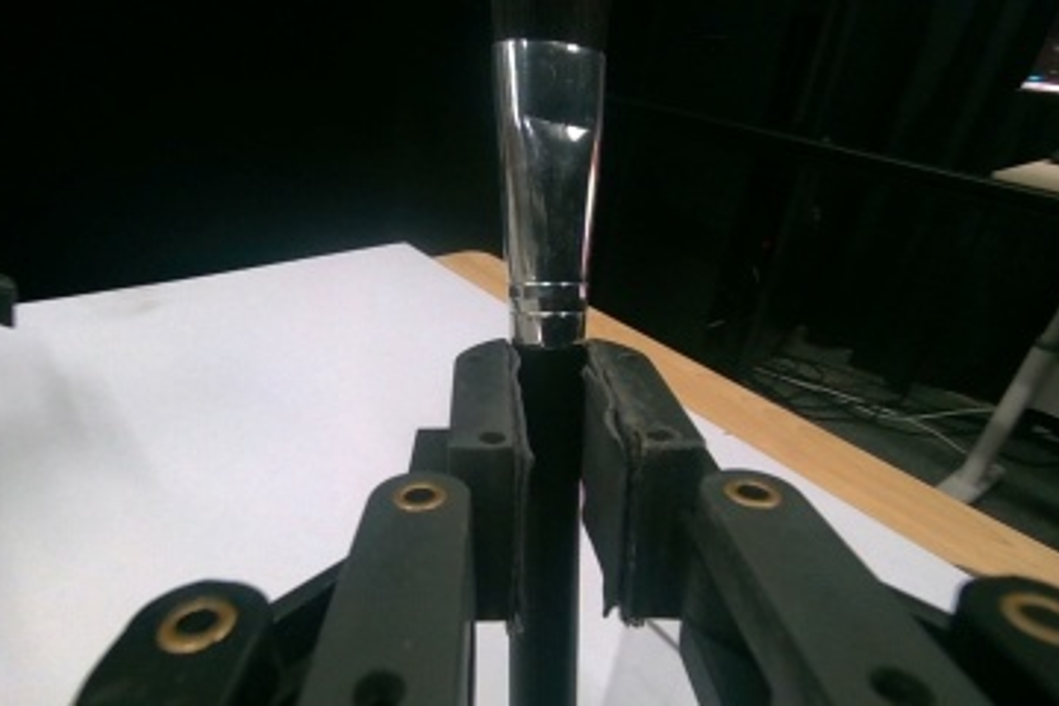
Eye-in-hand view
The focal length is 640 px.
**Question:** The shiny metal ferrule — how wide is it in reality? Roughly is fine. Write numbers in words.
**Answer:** Twelve millimetres.

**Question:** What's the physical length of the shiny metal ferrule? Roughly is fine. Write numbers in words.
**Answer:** Forty millimetres.

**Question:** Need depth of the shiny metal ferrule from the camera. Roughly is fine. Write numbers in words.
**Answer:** Eighty-three millimetres.

